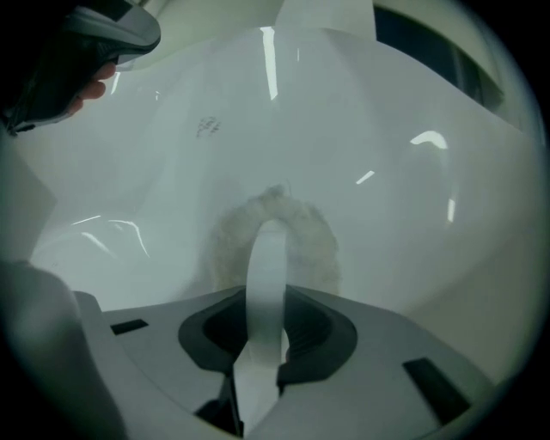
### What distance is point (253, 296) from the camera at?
3.6 inches.

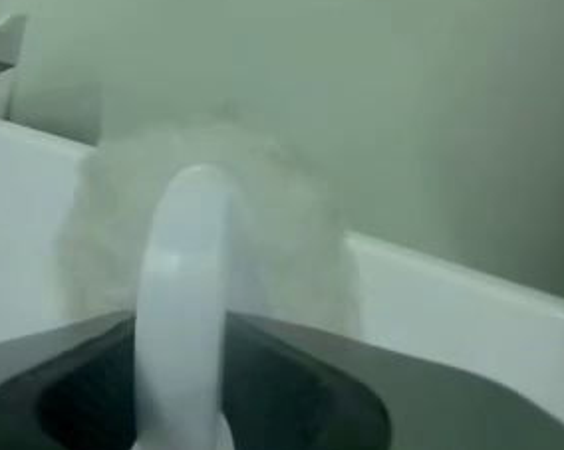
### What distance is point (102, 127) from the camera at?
16.1 inches.

